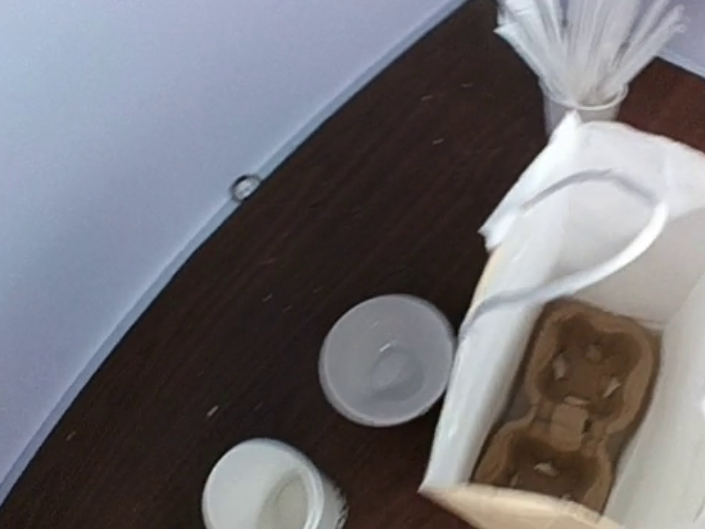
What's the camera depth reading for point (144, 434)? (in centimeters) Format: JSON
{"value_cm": 52.9}
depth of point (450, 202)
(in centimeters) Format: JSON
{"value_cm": 57.3}
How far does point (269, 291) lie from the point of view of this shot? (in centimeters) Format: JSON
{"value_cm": 57.8}
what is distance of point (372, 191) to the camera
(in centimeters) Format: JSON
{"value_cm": 61.0}
